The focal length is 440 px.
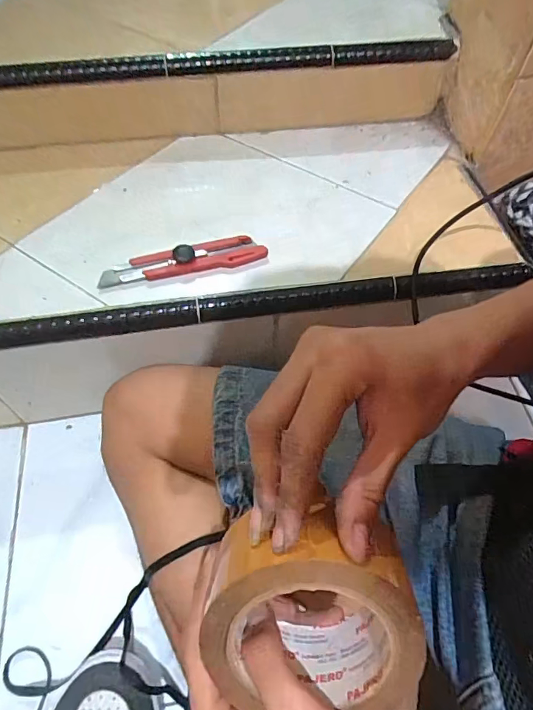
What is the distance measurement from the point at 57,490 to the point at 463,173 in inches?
24.09

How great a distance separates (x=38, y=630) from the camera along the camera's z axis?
0.413 m

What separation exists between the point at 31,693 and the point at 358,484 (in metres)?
0.388

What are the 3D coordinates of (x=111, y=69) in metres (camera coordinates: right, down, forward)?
(-0.177, -0.325, 0.504)

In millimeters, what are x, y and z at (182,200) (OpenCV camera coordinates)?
(-95, -175, 500)

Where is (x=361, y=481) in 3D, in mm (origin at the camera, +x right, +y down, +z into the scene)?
(43, 58, 203)

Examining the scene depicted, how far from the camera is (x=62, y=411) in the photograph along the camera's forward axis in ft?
1.691

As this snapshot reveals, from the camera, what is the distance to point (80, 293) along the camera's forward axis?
422 mm

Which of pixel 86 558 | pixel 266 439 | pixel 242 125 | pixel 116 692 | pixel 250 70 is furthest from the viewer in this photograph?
pixel 242 125

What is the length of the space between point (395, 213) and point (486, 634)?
41.2cm

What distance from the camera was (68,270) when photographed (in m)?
0.439

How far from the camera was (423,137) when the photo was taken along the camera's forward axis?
0.603 metres

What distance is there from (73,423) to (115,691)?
27.2 cm

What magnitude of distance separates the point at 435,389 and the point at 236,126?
1.627 ft

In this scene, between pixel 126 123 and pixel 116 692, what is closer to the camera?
pixel 116 692

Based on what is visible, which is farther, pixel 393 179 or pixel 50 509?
pixel 393 179

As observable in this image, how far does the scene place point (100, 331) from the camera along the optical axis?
0.420 meters

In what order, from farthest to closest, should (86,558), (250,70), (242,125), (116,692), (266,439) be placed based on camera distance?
1. (242,125)
2. (250,70)
3. (86,558)
4. (116,692)
5. (266,439)

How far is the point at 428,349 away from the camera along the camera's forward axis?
21.5 centimetres

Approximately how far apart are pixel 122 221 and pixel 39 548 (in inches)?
13.78

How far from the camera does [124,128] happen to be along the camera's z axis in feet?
1.804

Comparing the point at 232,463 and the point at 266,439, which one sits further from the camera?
the point at 232,463

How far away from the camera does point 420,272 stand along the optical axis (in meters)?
0.456
